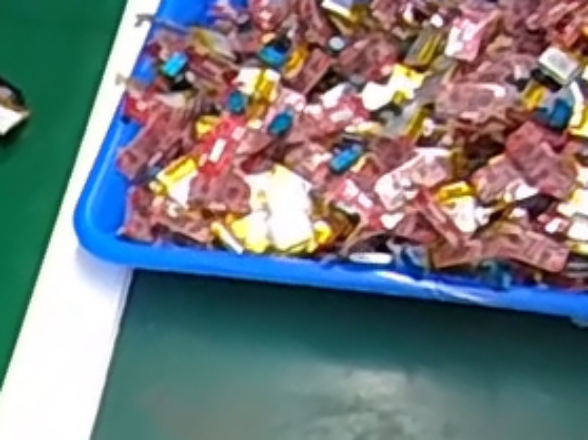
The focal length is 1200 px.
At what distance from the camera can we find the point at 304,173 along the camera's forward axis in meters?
0.537

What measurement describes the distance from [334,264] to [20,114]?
0.194 metres

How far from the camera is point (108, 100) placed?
57.4cm

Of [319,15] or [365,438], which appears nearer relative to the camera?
[365,438]

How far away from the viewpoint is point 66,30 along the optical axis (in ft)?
2.200

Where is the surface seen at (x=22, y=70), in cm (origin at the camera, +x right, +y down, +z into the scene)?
(-14.4, -7.9, 64.3)

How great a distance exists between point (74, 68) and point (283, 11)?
127 mm

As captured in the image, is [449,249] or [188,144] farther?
[188,144]

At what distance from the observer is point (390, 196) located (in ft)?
1.676

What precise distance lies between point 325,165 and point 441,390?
11.3cm

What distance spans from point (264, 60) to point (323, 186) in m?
0.105

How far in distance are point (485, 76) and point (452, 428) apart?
0.162m

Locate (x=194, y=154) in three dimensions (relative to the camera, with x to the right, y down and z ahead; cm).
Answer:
(-4.5, -3.0, 54.4)

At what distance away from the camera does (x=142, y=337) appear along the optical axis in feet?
1.692

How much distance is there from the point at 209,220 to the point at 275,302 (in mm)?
49

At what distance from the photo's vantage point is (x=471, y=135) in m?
0.515

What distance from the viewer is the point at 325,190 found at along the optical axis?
52.6cm

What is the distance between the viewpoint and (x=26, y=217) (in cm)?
57.9

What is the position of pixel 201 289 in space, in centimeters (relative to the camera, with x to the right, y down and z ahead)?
(-4.0, 3.0, 51.6)

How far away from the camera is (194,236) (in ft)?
1.729

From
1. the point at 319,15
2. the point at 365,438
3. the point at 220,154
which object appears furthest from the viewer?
the point at 319,15

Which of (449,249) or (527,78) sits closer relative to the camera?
(449,249)

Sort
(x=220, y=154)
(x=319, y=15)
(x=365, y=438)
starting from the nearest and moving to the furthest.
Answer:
1. (x=365, y=438)
2. (x=220, y=154)
3. (x=319, y=15)
